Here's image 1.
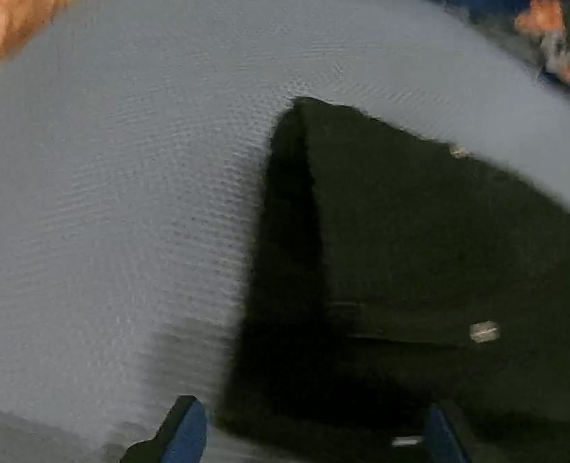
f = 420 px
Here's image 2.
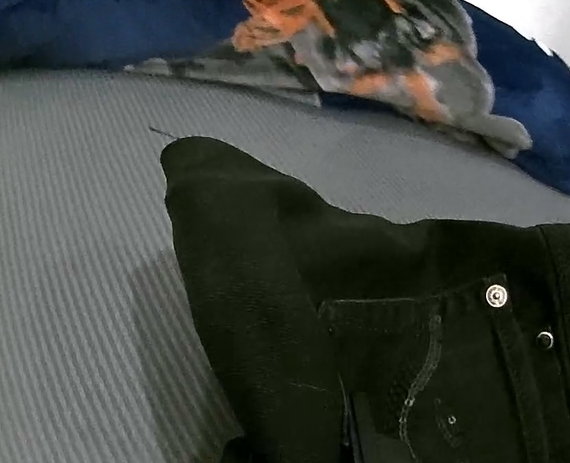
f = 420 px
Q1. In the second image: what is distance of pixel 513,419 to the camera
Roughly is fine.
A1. approximately 13 centimeters

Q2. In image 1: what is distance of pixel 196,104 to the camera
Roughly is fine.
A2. approximately 27 centimeters

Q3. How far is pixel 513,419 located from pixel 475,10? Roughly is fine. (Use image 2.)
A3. approximately 35 centimeters

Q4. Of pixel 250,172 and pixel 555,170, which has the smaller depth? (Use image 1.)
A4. pixel 250,172

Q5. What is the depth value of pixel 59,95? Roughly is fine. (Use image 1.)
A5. approximately 24 centimeters

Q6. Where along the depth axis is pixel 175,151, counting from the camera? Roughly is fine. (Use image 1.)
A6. approximately 24 centimeters

